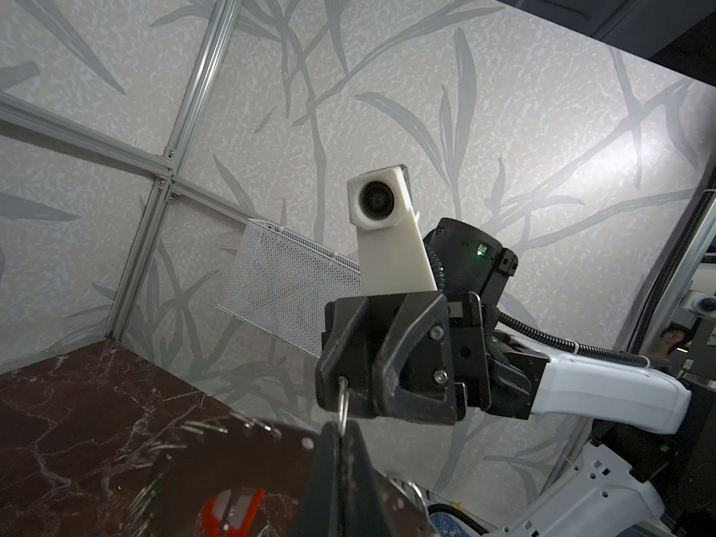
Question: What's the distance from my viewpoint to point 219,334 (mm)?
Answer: Approximately 699 millimetres.

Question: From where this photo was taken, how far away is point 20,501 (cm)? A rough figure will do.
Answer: Approximately 33 centimetres.

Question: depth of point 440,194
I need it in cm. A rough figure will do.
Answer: Approximately 65 centimetres.

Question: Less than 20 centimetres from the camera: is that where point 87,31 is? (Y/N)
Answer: N.

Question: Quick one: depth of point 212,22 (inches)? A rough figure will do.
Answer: Approximately 25 inches.

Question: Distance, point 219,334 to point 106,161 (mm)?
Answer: Approximately 396 millimetres.

